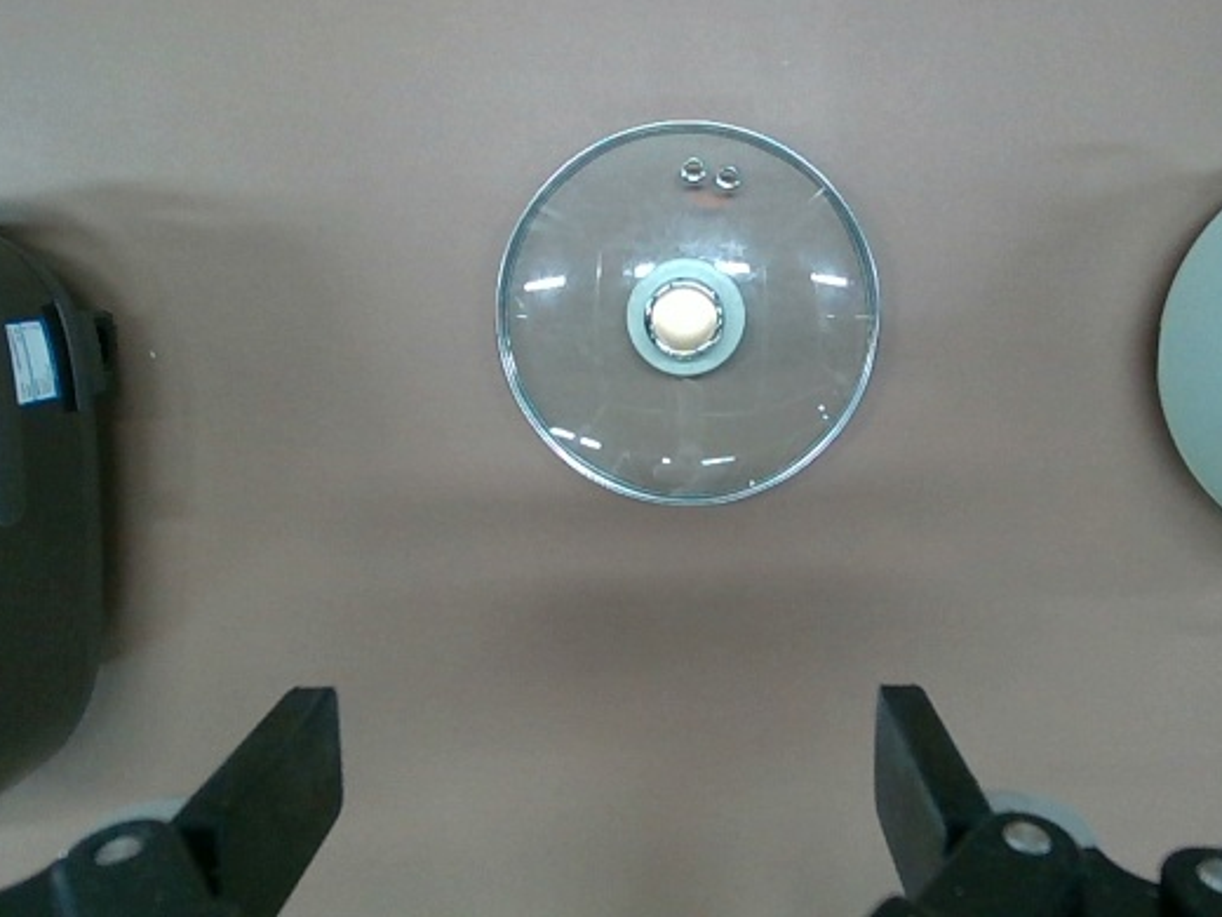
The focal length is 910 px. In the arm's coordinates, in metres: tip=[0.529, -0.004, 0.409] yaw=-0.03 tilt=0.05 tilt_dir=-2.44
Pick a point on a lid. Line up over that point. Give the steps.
Lid: at (689, 288)
Spot straight below the gripper: (677, 380)
Error right in the image: about 0.009 m
Error up in the image: about 0.059 m
Image right, in the arm's axes = (cos(yaw), sin(yaw)) = (cos(-0.03), sin(-0.03)) = (1.000, -0.030)
Image up, in the arm's axes = (-sin(yaw), cos(yaw)) = (0.030, 1.000)
Move = error right * image right + error up * image up = 0.009 * (1.000, -0.030) + 0.059 * (0.030, 1.000) = (0.011, 0.059) m
New position = tip + move = (0.529, -0.004) + (0.011, 0.059) = (0.540, 0.055) m
Length of the move = sqrt(0.011^2 + 0.059^2) = 0.060 m
Already lined up (within 0.02 m)? 0.060 >= 0.02, so no
